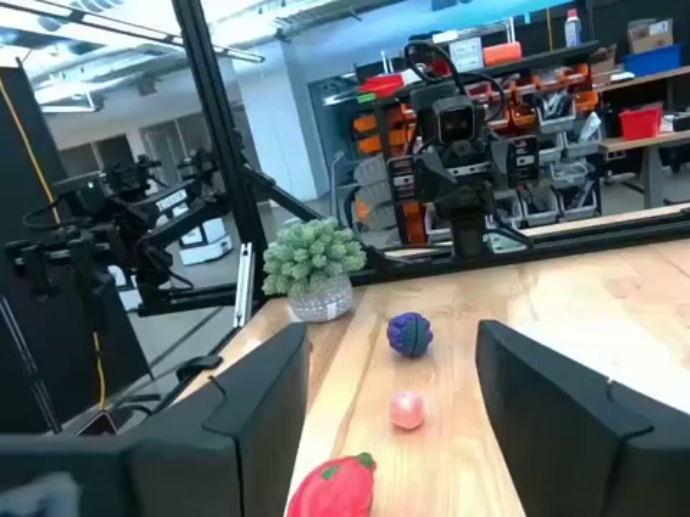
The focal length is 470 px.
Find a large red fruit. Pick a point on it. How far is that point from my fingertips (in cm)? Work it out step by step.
Where the fingertips would meet: at (392, 342), depth ≈ 10.9 cm
Large red fruit: at (334, 494), depth ≈ 29.0 cm
Forward = object depth − fingertip depth = 29.0 − 10.9 = 18.1 cm
Right of the fingertips ≈ -1.9 cm
Down from the fingertips ≈ 12.7 cm
Straight-line distance = √(forward² + right² + down²) = √(18.1² + (-1.9)² + 12.7²) = 22.2 cm
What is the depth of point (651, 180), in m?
2.56
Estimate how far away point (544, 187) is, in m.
2.30
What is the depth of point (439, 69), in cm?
77.9
